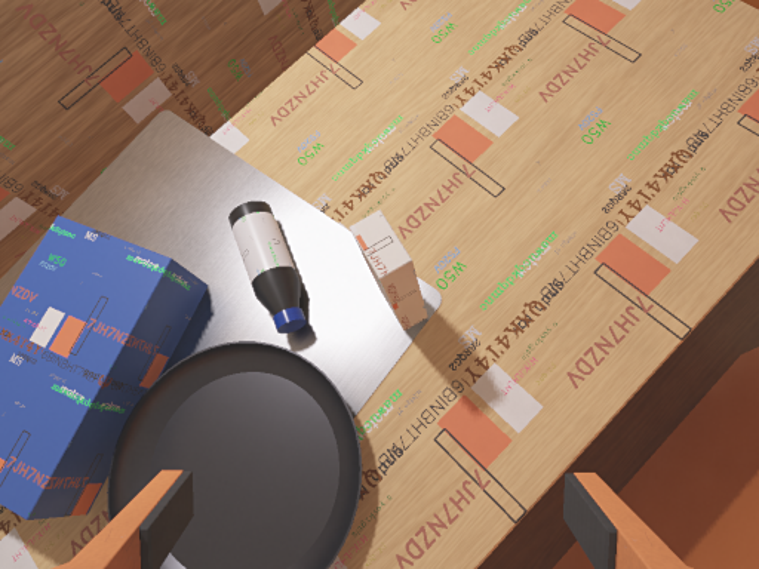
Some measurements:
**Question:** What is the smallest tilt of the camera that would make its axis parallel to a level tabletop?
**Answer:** 68°

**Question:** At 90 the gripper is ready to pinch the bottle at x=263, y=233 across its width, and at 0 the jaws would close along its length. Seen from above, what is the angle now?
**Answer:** 67°

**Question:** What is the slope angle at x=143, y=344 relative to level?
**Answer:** 90°

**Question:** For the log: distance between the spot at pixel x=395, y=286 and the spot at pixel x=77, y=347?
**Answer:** 30.5cm

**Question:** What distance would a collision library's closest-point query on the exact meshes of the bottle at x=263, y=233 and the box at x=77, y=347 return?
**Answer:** 5.0cm

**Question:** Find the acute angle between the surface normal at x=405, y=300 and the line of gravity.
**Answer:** 90°

